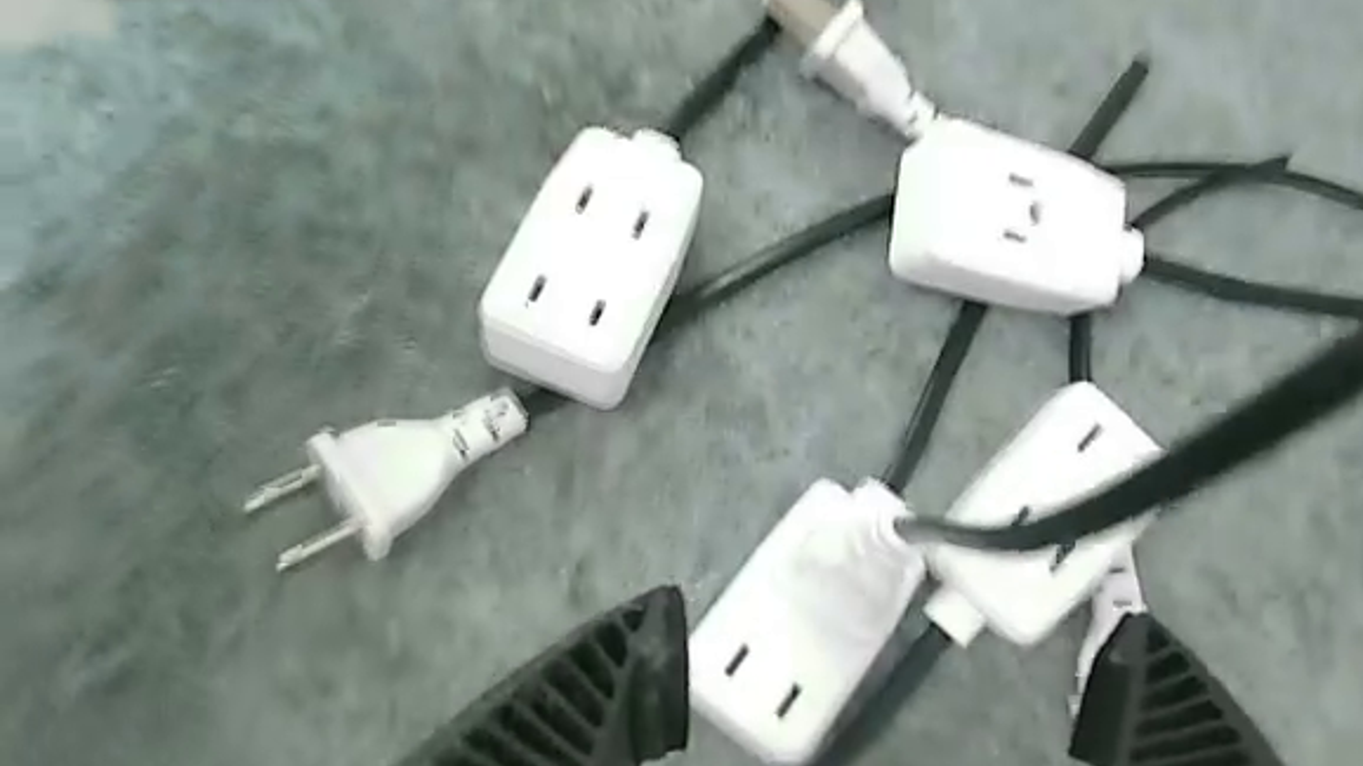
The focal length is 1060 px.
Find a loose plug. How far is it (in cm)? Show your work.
Location: (390, 477)
Endpoints: (351, 430), (425, 513)
Size in the image = √((425 - 351)² + (513 - 430)²) = 111 px
Real size ≈ 2.0 cm
Depth = focal length × real size / size in the image = 1060 × 2.0 / 111 = 19.1 cm
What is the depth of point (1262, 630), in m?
0.243
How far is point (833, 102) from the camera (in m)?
0.248
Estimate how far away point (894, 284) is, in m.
0.242
